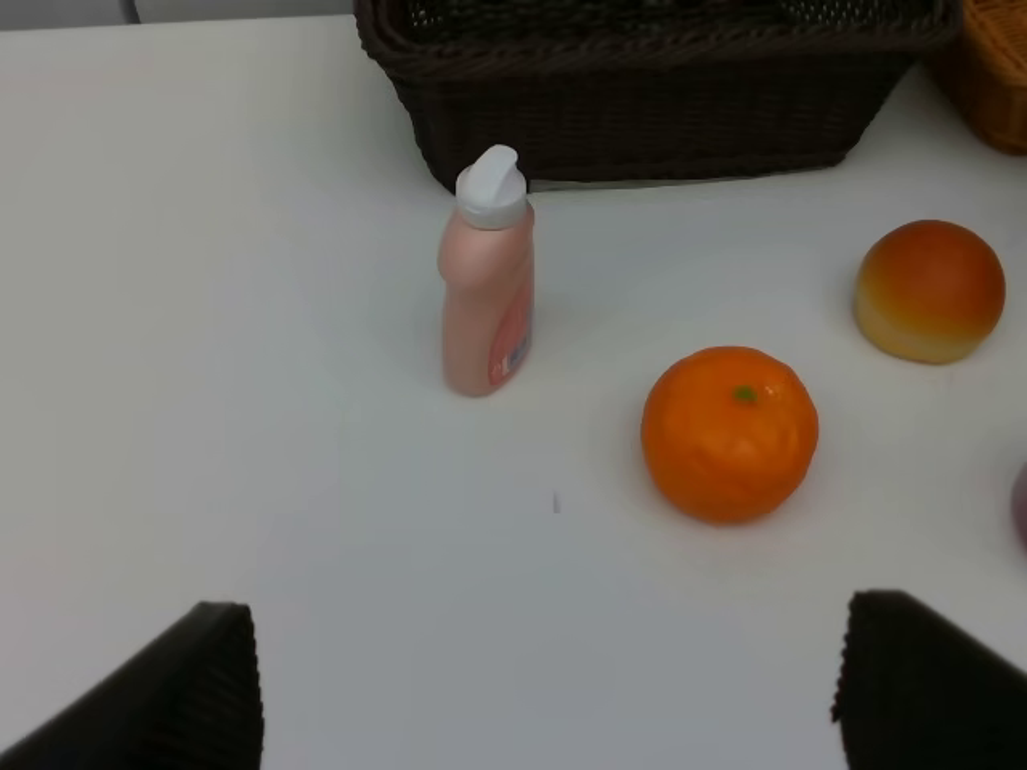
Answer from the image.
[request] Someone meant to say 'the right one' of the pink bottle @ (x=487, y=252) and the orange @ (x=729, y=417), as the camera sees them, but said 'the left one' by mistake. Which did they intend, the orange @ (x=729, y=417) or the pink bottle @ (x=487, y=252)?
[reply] the orange
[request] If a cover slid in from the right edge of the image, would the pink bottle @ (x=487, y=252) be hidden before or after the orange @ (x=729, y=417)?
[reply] after
